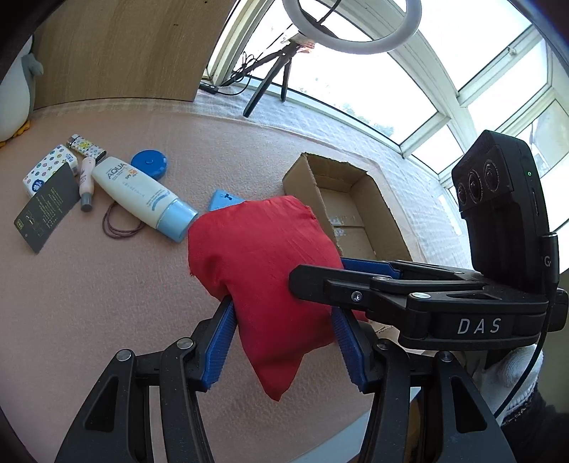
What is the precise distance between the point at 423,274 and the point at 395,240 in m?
0.240

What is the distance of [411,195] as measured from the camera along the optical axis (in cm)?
68.7

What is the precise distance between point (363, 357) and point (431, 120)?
1.097 m

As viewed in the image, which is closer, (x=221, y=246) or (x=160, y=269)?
(x=221, y=246)

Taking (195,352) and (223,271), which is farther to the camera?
(223,271)

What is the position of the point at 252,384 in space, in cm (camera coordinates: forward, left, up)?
(18.2, 3.3, -13.8)

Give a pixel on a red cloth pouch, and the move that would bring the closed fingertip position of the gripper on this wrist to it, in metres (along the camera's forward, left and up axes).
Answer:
(263, 267), offset (-0.019, 0.011, 0.022)

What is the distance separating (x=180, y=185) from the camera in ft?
0.792

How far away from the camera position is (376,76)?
0.526 meters

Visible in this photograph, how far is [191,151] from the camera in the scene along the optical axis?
0.273m

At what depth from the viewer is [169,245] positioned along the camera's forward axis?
0.204 metres

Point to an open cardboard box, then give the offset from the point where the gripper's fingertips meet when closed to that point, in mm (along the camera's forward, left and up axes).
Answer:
[341, 199], offset (261, -104, 115)

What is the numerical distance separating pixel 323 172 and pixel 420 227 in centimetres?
43.7

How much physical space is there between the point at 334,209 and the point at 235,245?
27.8 cm

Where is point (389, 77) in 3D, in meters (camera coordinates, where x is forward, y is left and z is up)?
(0.534, -0.357, 0.572)

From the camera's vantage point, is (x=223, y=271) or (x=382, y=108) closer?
(x=223, y=271)

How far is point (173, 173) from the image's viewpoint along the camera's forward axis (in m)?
0.243

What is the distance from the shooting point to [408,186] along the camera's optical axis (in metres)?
0.714

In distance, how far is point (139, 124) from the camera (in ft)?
0.808
